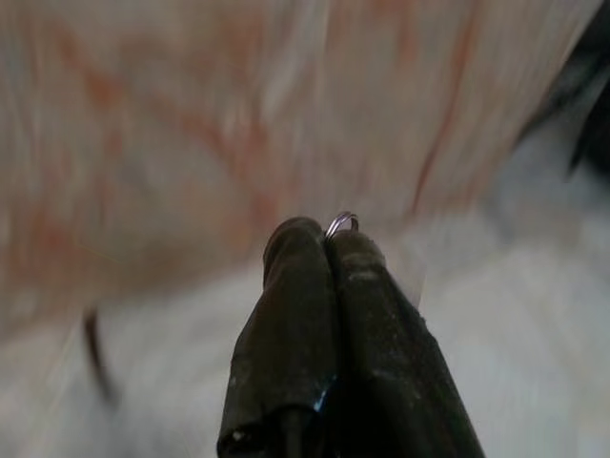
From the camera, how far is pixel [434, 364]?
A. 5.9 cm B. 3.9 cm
A
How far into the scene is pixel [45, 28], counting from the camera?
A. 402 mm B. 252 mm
B
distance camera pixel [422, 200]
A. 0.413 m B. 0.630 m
B
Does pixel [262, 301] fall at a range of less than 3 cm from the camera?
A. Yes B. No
B
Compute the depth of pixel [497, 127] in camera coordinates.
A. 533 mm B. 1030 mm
A
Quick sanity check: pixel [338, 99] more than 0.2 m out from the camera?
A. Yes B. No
A
